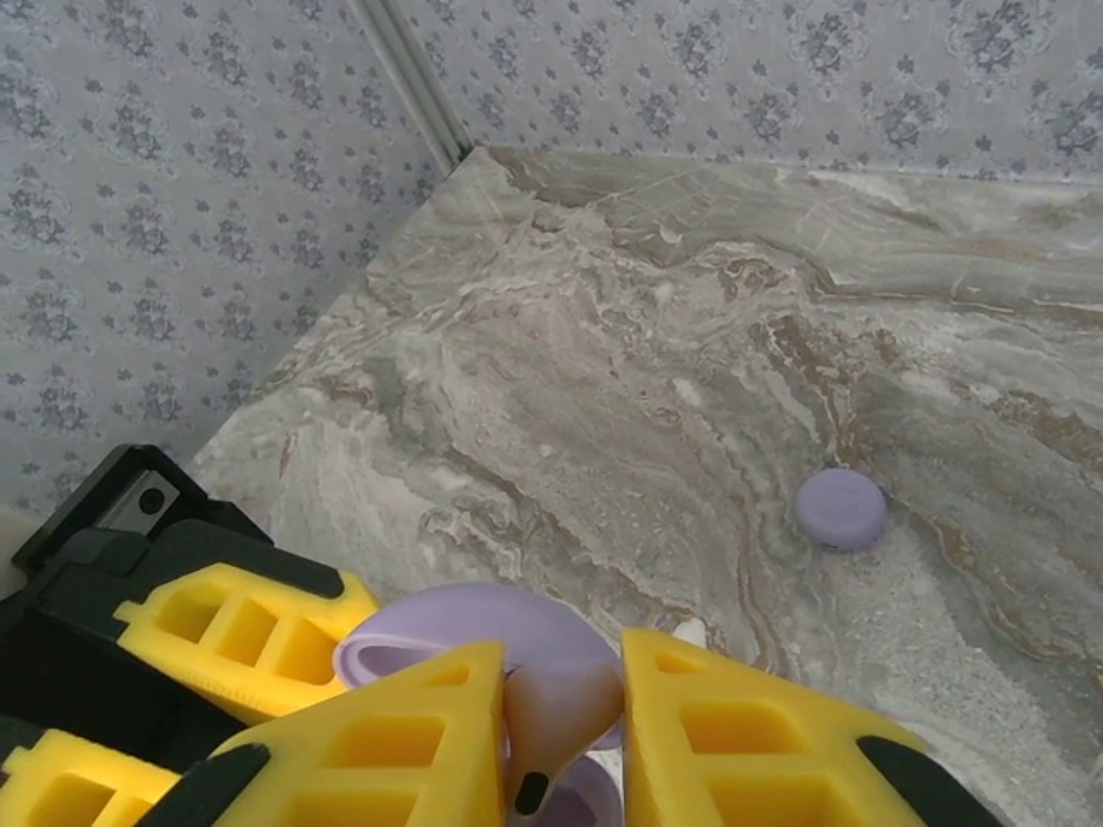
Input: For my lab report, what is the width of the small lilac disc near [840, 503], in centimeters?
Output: 4.8 cm
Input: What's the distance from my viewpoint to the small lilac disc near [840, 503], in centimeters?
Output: 38.6 cm
